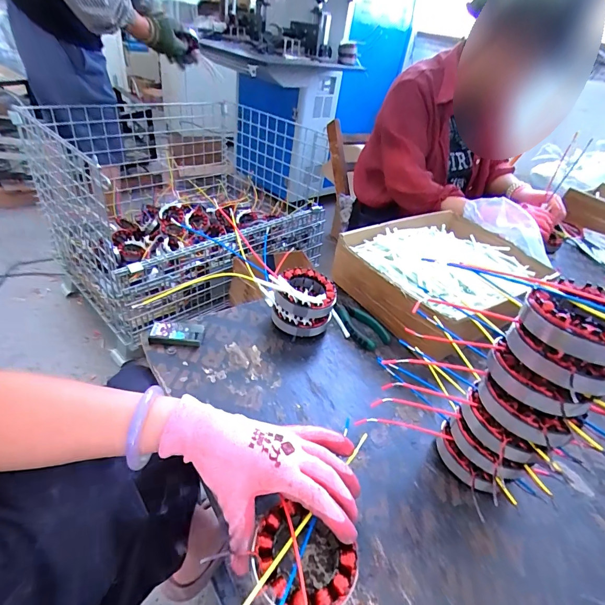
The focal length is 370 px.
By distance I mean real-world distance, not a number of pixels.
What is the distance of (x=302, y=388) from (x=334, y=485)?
0.158m

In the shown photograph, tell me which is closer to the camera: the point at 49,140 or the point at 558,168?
the point at 49,140

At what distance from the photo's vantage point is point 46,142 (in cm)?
109.5

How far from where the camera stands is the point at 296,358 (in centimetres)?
50.9

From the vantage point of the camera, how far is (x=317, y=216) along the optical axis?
1384 mm

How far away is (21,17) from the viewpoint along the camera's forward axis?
1.072 metres

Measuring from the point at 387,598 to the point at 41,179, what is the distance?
4.725 feet

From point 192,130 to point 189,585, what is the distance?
167.5 cm

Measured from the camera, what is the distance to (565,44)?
803 mm

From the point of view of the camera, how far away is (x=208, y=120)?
154.0 centimetres

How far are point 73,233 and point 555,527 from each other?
1.400 metres

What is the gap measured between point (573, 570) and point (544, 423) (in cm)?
16.3

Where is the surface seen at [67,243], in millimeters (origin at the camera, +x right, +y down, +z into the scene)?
(-817, -206, 1297)

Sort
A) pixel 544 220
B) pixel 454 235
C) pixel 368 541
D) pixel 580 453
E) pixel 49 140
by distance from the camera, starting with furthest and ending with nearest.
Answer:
pixel 49 140, pixel 544 220, pixel 454 235, pixel 580 453, pixel 368 541

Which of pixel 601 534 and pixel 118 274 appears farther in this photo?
pixel 118 274

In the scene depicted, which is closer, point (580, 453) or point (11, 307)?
point (580, 453)

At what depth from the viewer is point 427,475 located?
0.405 meters

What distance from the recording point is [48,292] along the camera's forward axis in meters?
1.392

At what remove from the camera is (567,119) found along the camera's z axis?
1.523 m

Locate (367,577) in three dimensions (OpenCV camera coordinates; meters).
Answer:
(0.056, 0.238, 0.323)

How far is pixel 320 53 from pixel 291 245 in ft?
2.985

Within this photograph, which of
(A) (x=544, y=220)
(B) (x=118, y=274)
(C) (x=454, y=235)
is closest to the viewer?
(C) (x=454, y=235)

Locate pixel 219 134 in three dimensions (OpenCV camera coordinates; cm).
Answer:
(-36.7, -73.9, 164.3)
